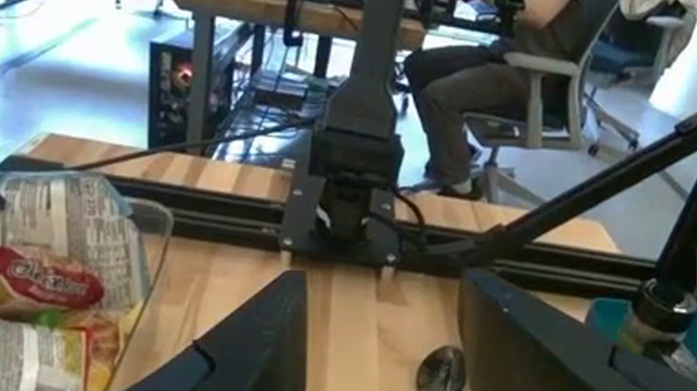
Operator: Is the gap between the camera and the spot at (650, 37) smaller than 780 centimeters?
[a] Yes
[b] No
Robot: a
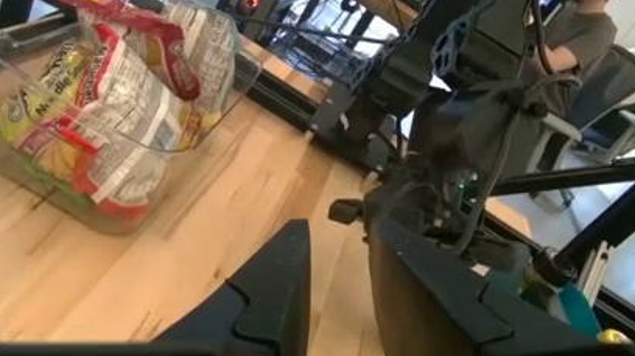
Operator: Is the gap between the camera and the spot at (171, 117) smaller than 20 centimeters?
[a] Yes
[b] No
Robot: b
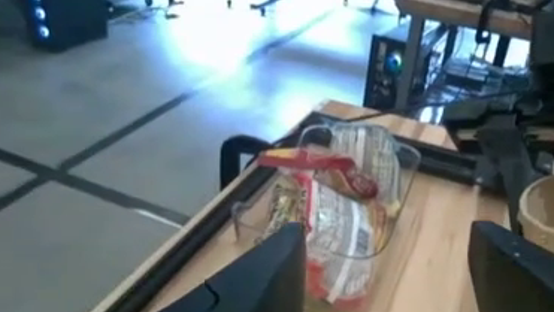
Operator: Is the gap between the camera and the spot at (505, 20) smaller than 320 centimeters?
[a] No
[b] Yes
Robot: b
